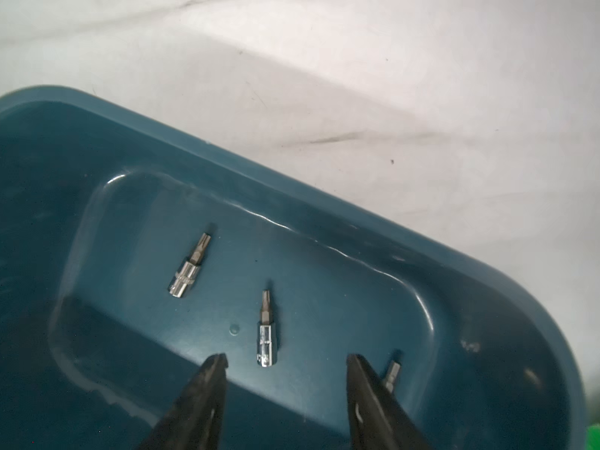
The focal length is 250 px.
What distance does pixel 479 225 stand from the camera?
0.146 meters

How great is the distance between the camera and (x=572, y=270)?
144 millimetres

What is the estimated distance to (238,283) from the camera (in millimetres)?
149

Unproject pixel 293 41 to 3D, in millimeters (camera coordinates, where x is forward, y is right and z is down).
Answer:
(150, -5, -101)

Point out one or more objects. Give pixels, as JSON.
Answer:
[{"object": "storage box", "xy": [310, 218]}]

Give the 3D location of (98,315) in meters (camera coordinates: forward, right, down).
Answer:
(0.152, -0.127, 0.053)

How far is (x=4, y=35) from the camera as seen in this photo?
0.156m

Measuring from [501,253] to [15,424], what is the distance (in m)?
0.272

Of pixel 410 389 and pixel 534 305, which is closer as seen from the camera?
pixel 534 305

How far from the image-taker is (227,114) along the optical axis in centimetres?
15.1

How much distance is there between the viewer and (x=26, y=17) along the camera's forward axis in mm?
155

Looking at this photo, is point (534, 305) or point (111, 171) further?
point (111, 171)

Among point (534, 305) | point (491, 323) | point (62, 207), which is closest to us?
point (534, 305)

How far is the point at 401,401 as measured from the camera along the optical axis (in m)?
0.146

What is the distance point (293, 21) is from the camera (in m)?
0.150

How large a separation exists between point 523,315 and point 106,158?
0.651 ft

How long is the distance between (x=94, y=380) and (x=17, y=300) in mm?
63

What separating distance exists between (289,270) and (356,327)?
0.162 feet
